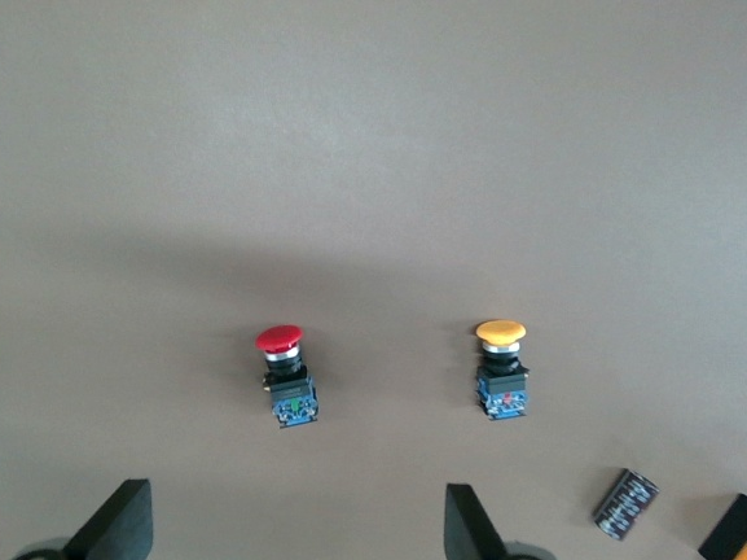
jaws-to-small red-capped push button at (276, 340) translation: left 34 mm; up 11 mm; forward 237 mm
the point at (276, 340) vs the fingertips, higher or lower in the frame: higher
